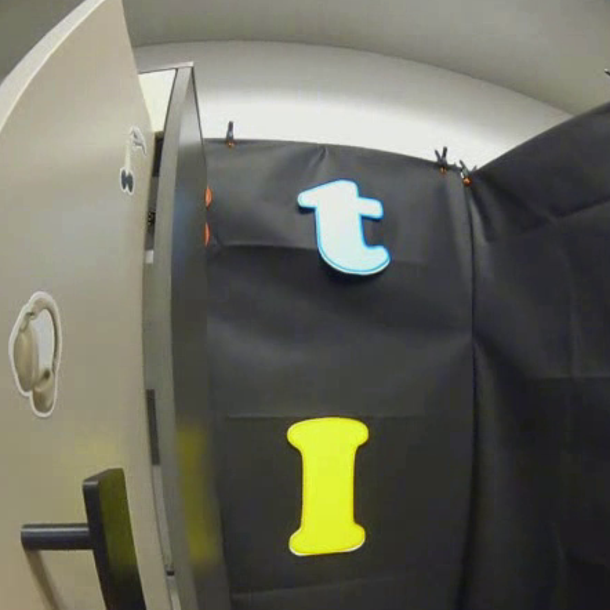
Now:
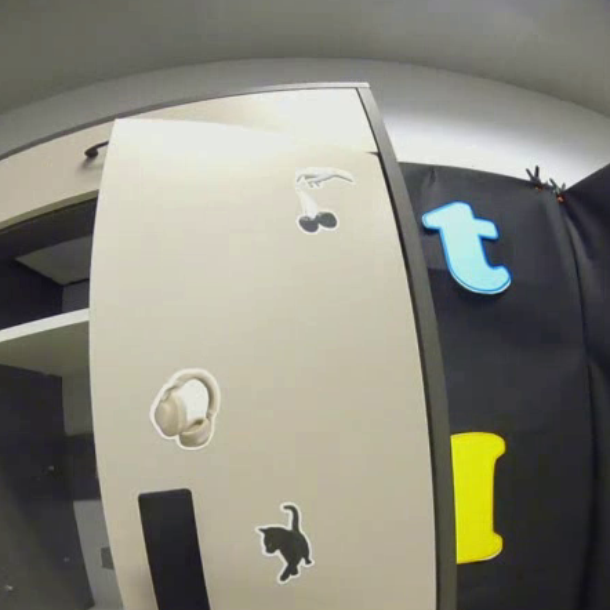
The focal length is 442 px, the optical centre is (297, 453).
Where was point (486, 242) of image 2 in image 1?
[367, 221]
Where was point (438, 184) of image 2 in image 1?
[327, 163]
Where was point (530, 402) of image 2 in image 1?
[403, 389]
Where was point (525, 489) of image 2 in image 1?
[391, 480]
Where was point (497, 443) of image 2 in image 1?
[359, 430]
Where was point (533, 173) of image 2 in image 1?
[441, 154]
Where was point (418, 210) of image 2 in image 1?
[294, 188]
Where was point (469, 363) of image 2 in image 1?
[332, 346]
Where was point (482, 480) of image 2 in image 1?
[338, 469]
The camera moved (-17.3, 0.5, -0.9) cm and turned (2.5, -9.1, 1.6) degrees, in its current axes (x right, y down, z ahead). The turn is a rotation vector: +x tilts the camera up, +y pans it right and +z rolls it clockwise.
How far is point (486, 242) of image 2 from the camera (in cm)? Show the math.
Match in image 1: (367, 221)
Lens distortion: too large to triangulate
Depth by eye ≈ 93.9 cm
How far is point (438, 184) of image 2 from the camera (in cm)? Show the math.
Match in image 1: (327, 163)
Lens distortion: too large to triangulate
Depth by eye ≈ 93.7 cm
